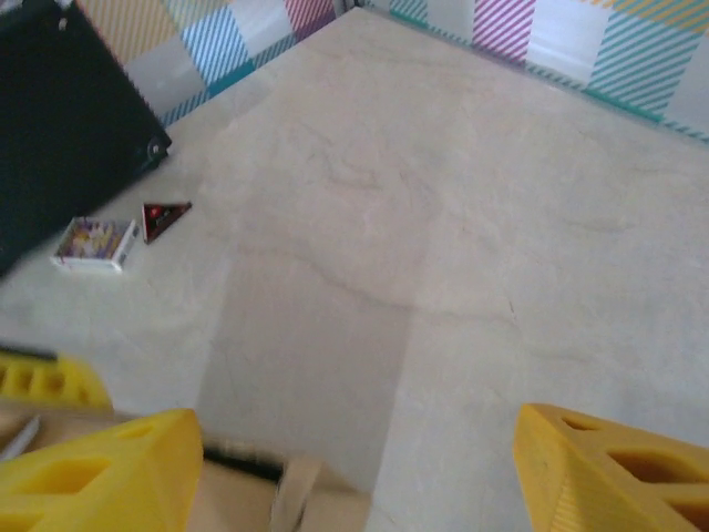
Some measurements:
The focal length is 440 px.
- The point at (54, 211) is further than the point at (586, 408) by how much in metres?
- Something like 0.192 meters.
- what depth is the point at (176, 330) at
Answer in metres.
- I'd say 0.426 meters.
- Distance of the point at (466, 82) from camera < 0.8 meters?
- Yes
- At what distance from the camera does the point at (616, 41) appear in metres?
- Maybe 0.449 meters.
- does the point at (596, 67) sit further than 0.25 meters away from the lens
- Yes
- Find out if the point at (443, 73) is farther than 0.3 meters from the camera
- Yes
